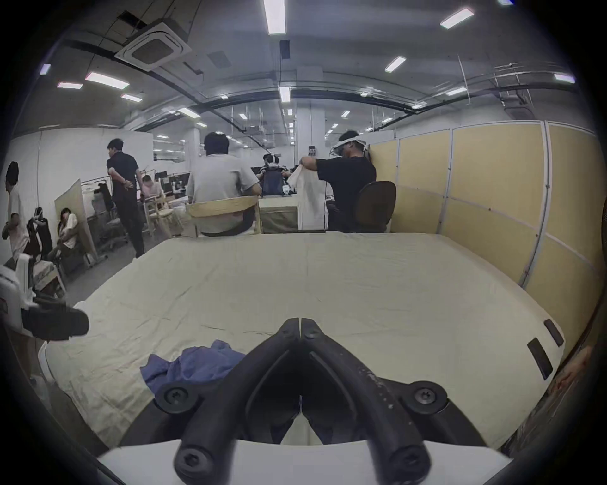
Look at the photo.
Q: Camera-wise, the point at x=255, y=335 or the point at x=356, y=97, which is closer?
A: The point at x=255, y=335.
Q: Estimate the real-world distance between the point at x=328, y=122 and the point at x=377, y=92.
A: 2.45 m.
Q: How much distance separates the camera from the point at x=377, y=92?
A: 4.74 m.
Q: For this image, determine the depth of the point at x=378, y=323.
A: 0.41 m.
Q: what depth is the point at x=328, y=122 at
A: 6.47 m.
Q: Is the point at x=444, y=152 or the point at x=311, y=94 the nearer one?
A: The point at x=444, y=152.
